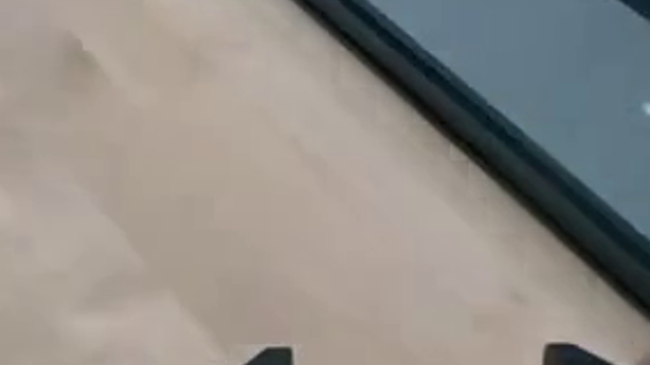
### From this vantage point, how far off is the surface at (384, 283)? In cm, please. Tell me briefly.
Along the camera's viewing axis, the surface at (384, 283) is 33.6 centimeters out.

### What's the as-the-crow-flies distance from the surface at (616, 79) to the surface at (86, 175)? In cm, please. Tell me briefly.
The distance from the surface at (616, 79) to the surface at (86, 175) is 139.0 centimeters.

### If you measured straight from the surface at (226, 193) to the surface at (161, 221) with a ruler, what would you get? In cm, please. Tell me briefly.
The straight-line distance between the surface at (226, 193) and the surface at (161, 221) is 3.3 centimeters.

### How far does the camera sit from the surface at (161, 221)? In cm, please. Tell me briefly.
Along the camera's viewing axis, the surface at (161, 221) is 35.3 centimeters out.

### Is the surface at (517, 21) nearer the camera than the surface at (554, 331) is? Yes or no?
No.

